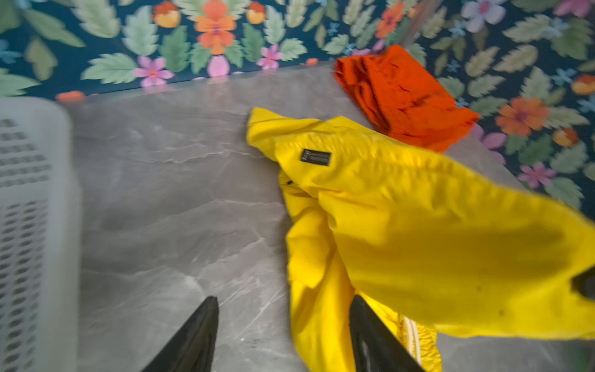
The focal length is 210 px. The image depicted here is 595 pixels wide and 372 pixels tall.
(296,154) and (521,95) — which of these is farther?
(521,95)

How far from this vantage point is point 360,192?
0.240 metres

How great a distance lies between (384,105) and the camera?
47.8 cm

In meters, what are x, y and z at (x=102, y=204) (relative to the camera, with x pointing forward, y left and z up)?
(0.260, 0.256, -0.023)

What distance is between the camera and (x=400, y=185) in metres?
0.225

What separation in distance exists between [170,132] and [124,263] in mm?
195

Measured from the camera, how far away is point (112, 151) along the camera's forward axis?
0.965ft

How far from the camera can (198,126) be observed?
1.163ft

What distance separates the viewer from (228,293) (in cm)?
25.8

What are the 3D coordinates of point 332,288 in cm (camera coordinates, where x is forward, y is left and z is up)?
(24.1, -3.9, -11.0)

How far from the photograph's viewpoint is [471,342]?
0.322m

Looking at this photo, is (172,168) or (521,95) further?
(521,95)

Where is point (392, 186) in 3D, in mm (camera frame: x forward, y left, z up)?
(227, -100, -1)

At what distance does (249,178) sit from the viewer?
33.8 cm

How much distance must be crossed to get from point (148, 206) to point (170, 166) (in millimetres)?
65

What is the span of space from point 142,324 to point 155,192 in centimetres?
15.2

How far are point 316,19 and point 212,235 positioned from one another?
48.4 cm

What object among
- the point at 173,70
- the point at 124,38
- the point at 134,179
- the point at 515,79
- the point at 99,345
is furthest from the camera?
the point at 515,79

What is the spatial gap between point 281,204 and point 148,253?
0.612 ft

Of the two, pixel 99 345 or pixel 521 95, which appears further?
pixel 521 95

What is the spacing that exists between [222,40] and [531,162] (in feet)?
2.594

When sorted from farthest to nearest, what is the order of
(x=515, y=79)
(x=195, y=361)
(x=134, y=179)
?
(x=515, y=79)
(x=134, y=179)
(x=195, y=361)

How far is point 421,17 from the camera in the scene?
634mm
